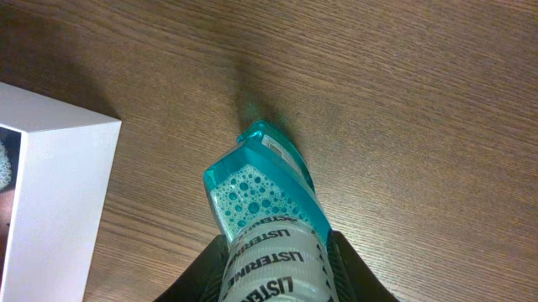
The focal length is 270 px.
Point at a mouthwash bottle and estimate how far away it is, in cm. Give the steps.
Pixel: (266, 206)
Endpoints: (217, 221), (321, 207)
Span in the image = sqrt((321 - 217)^2 + (221 - 207)^2) = 105 px
Physical span ≈ 4.0 cm
Depth = focal length * physical span / span in the image = 270 * 4.0 / 105 = 10.3 cm
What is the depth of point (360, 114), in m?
0.226
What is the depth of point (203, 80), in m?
0.222
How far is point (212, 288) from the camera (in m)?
0.069
